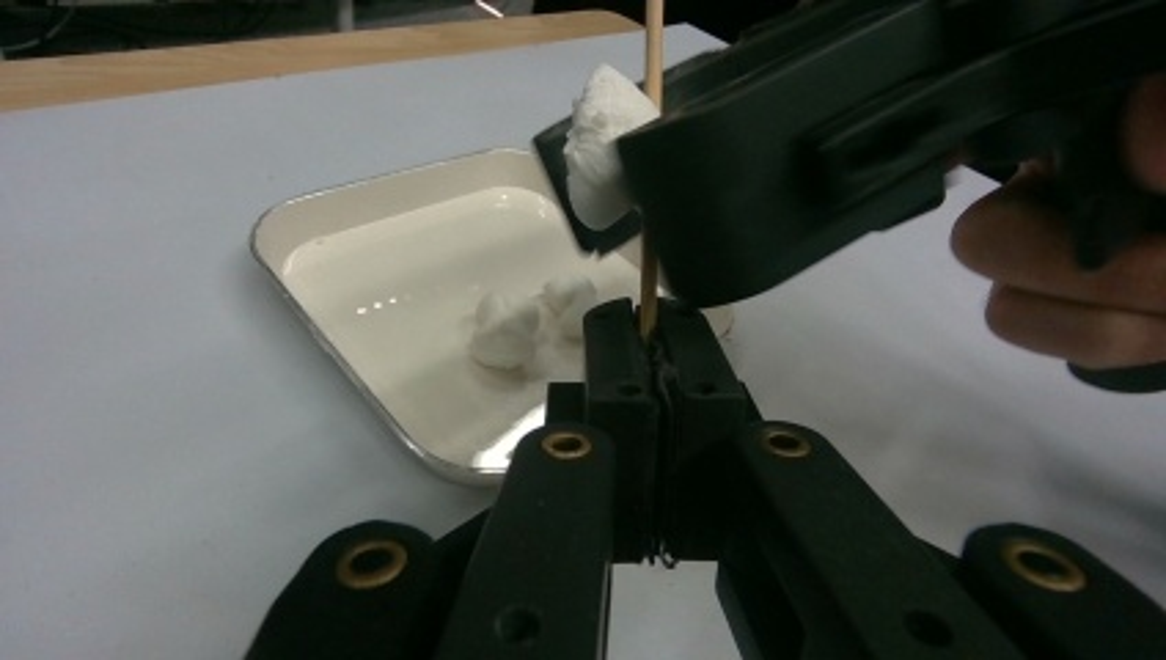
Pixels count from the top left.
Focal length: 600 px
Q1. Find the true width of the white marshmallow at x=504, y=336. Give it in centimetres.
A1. Probably around 2.1 cm.

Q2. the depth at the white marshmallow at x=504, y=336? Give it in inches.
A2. It's about 8.5 in away.

